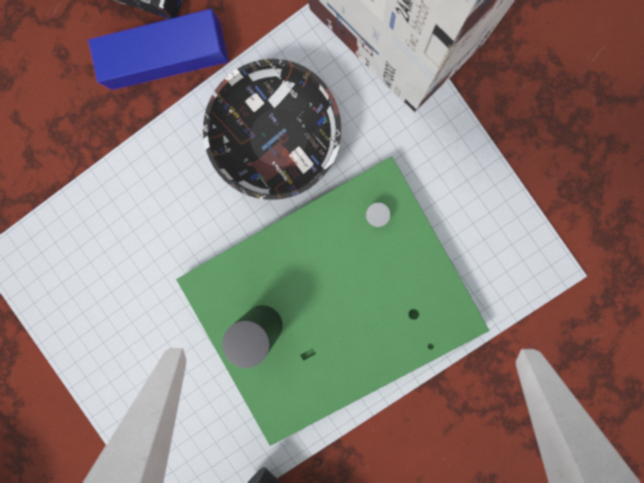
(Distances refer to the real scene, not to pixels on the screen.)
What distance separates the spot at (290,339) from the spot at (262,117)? 150 millimeters
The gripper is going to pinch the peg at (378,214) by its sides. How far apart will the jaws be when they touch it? 15 millimeters
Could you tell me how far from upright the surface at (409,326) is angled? 90 degrees
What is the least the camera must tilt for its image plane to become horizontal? 5 degrees
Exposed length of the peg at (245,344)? 50 millimeters
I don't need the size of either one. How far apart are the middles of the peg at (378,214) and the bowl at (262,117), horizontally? 84 millimeters
